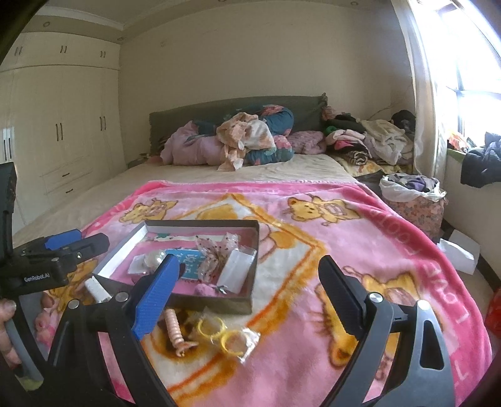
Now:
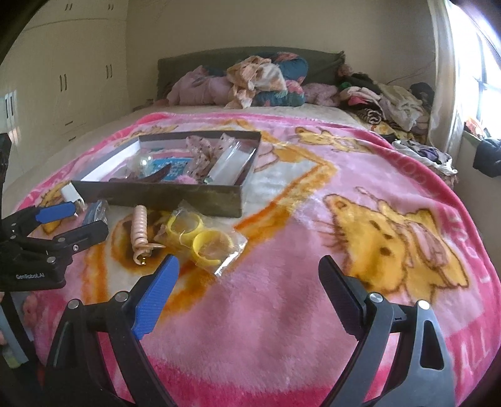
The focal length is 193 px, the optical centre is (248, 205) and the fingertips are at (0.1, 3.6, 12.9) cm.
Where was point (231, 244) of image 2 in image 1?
[249, 341]
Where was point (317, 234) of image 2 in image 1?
[309, 324]
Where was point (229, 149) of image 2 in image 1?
[235, 252]
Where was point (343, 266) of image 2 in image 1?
[328, 346]
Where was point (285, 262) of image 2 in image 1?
[287, 348]
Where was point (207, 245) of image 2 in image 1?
[231, 343]
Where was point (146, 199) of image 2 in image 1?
[173, 302]
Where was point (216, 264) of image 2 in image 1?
[240, 355]
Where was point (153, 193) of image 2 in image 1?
[178, 298]
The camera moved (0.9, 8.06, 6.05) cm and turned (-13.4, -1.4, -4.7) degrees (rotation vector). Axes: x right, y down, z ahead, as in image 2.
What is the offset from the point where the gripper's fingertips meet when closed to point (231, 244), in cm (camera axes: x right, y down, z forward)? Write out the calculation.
In image 1: (249, 341)
Lens distortion: too large to triangulate
Estimated depth ≈ 16.1 cm
Right of the camera = (x - centre x) × depth / focal length = (231 - 248) × 16.1 / 193 = -1.4 cm
Down from the camera = (y - centre y) × depth / focal length = (244 - 205) × 16.1 / 193 = 3.3 cm
From the fingertips = (right, down, depth) - fingertips = (-1.4, 3.3, 16.1) - (0.1, 3.6, 12.9) = (-1.5, -0.3, 3.2) cm
Between the fingers? no
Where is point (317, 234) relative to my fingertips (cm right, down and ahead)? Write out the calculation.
In image 1: (309, 324)
Lens distortion: too large to triangulate
Estimated depth ≈ 17.6 cm
Right of the camera ≈ 6.6 cm
Down from the camera ≈ 2.8 cm
From the fingertips = (right, down, depth) - fingertips = (6.6, 2.8, 17.6) - (0.1, 3.6, 12.9) = (6.5, -0.8, 4.7) cm
Between the fingers? no
